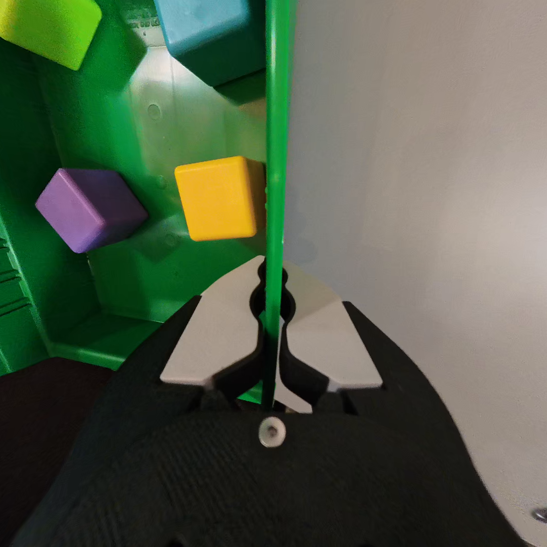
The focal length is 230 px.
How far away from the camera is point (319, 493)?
42 mm

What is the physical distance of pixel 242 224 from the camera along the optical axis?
0.405 feet

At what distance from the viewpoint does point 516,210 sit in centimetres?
14.2

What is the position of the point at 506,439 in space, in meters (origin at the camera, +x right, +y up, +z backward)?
(0.226, -0.161, -0.222)

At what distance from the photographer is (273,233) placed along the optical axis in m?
0.078

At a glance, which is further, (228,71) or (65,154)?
(65,154)

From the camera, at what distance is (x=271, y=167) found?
0.232ft

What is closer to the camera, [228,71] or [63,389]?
[228,71]

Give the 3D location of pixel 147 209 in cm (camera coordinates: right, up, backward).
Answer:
(-9.8, 5.0, -17.8)

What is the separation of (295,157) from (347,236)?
70 millimetres

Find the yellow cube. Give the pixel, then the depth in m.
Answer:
[217,200], 0.121 m

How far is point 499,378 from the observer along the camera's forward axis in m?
0.196

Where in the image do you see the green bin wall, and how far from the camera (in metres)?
[275, 142], 0.068 metres

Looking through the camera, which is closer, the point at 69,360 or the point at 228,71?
the point at 228,71

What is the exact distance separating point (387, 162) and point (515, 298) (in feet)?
0.444

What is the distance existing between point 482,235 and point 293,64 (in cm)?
16.3

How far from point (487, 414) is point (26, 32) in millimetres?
436

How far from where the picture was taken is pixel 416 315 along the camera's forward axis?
0.192m

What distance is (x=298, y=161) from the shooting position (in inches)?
6.46
